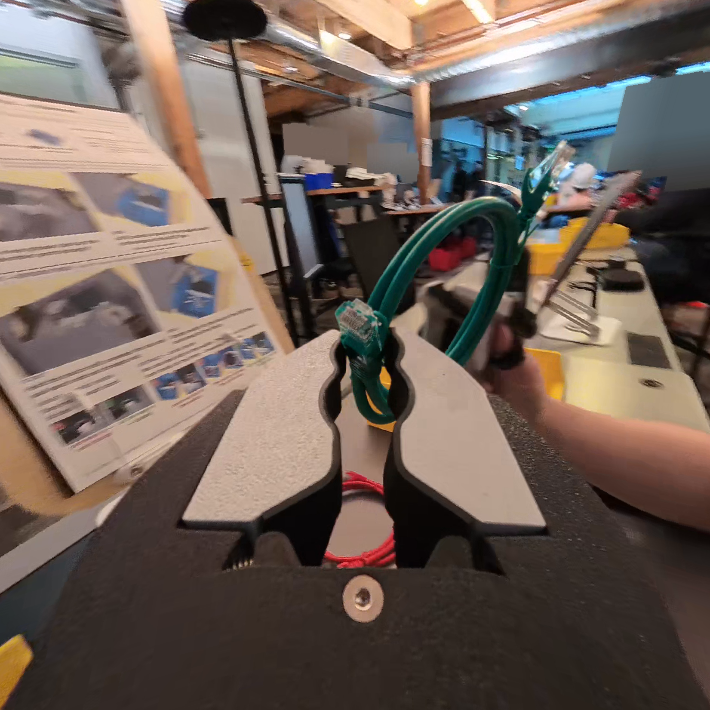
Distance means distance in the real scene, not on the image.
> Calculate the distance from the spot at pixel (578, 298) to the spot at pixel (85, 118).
139 centimetres
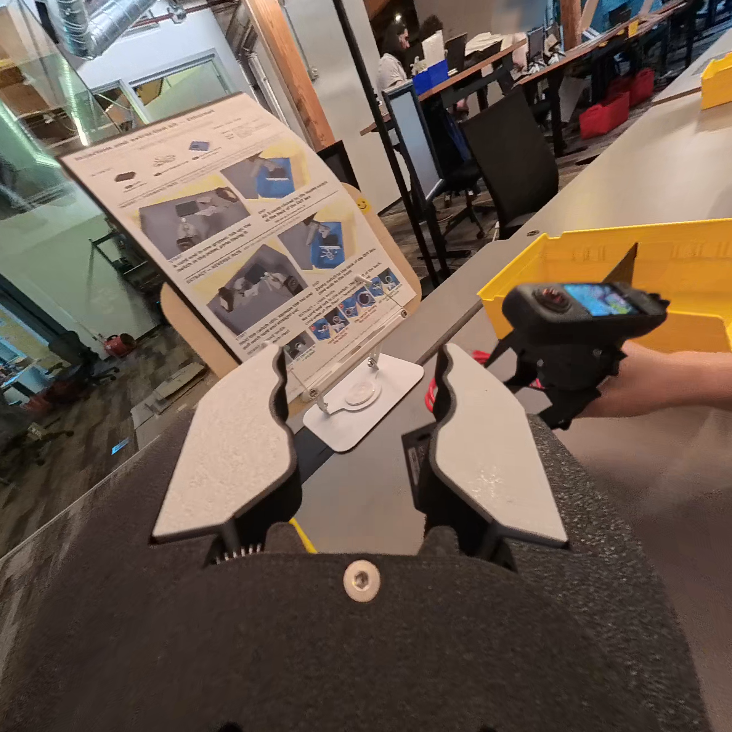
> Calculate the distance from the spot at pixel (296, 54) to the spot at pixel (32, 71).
197 centimetres
